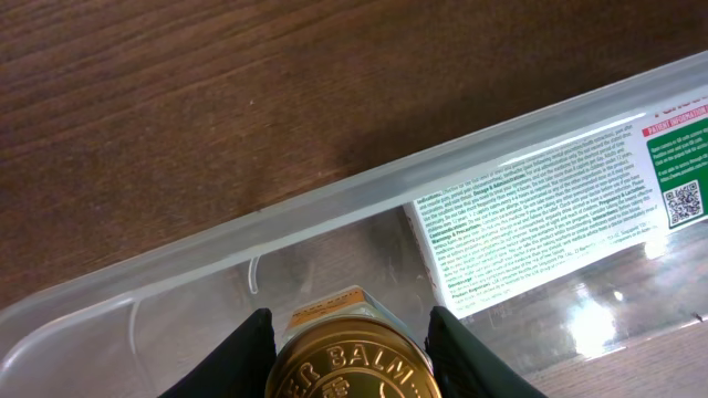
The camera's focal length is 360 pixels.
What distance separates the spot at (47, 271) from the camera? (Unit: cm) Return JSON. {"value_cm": 15.3}
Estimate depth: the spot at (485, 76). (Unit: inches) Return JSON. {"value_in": 5.9}
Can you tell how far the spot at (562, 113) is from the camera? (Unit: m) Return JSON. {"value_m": 0.150}
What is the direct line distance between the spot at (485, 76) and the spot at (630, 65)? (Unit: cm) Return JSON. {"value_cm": 6.4}
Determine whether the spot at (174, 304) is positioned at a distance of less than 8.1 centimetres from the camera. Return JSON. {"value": false}
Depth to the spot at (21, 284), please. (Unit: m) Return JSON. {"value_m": 0.154}
